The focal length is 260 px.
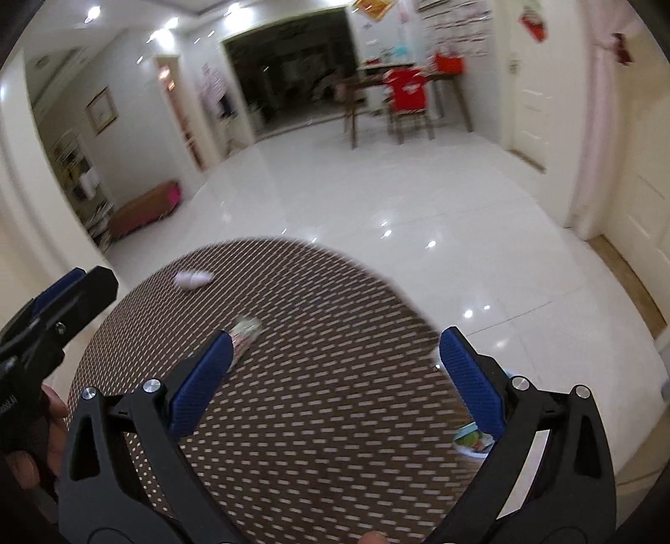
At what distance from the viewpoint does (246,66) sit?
144.91 inches

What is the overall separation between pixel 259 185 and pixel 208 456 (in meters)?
2.515

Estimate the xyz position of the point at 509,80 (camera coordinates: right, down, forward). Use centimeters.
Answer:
(156.4, -161.4, 152.0)

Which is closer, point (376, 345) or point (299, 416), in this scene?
point (299, 416)

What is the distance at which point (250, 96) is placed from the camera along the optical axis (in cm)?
398.9

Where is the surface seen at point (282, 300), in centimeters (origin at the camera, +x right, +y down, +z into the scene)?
(-5.6, 4.2, 26.4)

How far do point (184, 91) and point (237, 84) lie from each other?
929 mm

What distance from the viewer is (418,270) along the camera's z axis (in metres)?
1.171

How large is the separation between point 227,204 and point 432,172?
6.022 feet

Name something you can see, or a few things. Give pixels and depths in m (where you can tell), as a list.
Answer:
- trash bin (473, 443)
- crumpled white tissue (193, 279): 0.302 m

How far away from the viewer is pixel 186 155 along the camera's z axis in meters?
2.725

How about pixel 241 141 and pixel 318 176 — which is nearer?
pixel 318 176

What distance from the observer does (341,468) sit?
13.4cm

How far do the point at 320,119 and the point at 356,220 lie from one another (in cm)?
333.3

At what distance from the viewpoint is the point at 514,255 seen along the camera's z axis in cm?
109.0

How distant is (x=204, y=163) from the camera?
3.586 meters

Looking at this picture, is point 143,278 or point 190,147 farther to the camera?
point 190,147

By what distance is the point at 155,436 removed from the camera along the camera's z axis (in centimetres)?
4.2
